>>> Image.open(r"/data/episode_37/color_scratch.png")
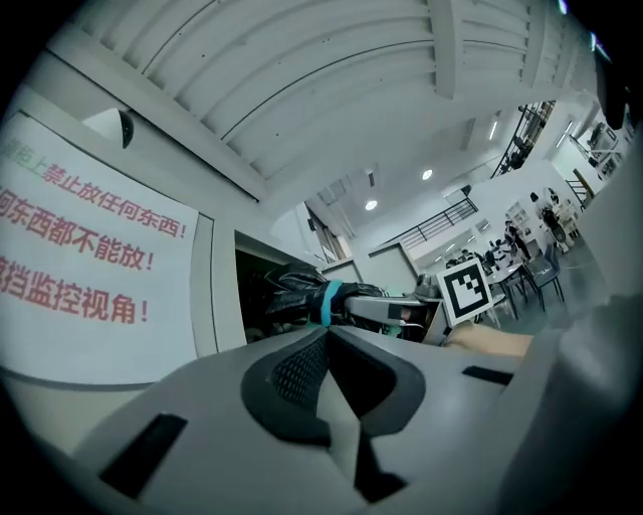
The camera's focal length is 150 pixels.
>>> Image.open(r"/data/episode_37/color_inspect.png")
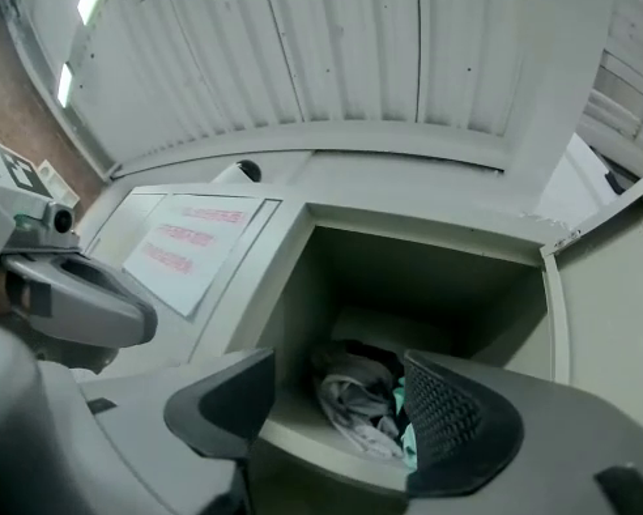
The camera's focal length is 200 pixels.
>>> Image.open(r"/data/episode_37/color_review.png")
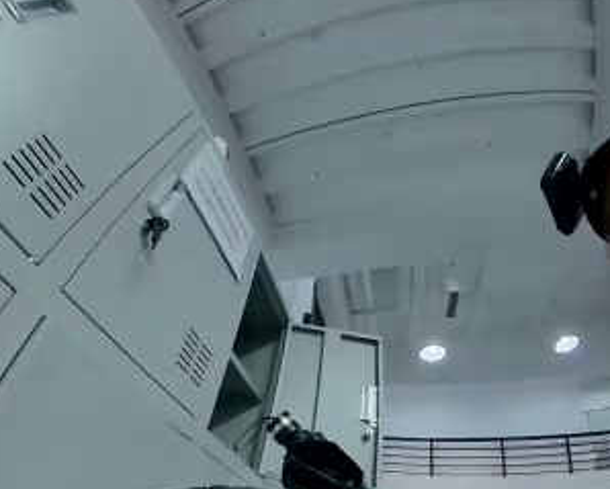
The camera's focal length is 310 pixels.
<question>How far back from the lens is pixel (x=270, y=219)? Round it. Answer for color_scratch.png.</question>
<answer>~4 feet</answer>
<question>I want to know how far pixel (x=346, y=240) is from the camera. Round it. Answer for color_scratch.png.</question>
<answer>~22 feet</answer>
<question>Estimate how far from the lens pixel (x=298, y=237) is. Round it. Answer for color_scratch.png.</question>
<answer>~5 feet</answer>
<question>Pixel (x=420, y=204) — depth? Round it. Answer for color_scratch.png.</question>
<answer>~19 feet</answer>
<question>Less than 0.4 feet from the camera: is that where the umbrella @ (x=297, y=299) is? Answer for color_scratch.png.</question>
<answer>No</answer>
